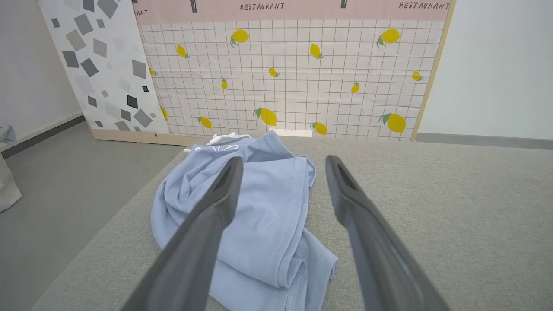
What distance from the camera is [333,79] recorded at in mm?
892

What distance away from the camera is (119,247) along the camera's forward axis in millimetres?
268

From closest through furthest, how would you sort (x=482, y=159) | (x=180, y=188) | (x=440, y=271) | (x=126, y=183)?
(x=440, y=271) < (x=180, y=188) < (x=482, y=159) < (x=126, y=183)

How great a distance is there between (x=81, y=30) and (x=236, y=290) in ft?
4.411

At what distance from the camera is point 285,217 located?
25.8 cm

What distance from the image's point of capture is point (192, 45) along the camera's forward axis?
0.909 metres

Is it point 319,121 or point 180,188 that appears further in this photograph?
point 319,121

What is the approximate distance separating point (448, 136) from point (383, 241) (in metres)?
1.383

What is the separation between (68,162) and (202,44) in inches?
39.75

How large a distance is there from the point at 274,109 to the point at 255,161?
71.3 centimetres

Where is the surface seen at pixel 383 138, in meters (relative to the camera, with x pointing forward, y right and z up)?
(0.985, 0.509, 0.044)

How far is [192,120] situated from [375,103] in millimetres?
897

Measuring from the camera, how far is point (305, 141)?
0.486 m

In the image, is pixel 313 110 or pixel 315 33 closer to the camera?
pixel 315 33

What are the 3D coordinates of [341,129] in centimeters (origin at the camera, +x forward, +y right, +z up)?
(99.8, 31.3, 8.6)

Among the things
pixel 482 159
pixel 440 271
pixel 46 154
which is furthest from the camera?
pixel 46 154

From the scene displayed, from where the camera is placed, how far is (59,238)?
27.81 inches

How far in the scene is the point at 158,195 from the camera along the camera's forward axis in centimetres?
28.1

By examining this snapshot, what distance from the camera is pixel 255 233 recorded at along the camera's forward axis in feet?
0.791

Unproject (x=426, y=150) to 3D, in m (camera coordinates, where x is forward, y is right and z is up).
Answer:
(0.436, 0.318, -0.007)

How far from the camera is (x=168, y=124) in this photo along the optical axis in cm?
115.0

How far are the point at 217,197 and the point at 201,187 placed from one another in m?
0.212
